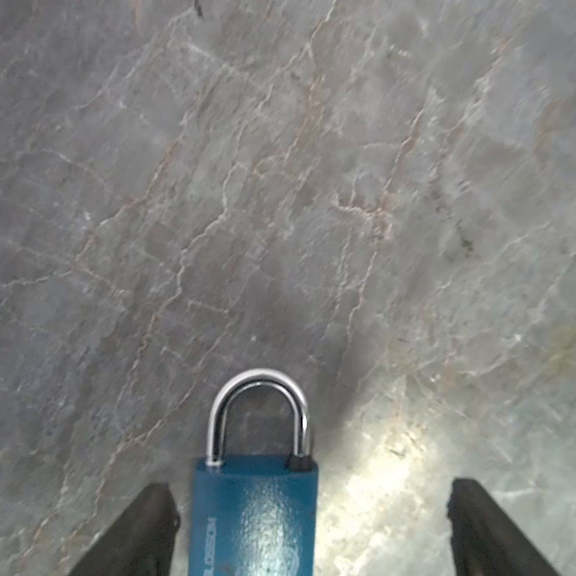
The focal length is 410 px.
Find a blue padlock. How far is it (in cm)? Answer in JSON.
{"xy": [255, 495], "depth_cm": 12.0}
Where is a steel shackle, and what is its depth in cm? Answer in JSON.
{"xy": [255, 378], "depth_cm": 12.7}
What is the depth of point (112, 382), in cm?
12.9
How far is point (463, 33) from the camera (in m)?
0.142
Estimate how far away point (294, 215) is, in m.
0.135
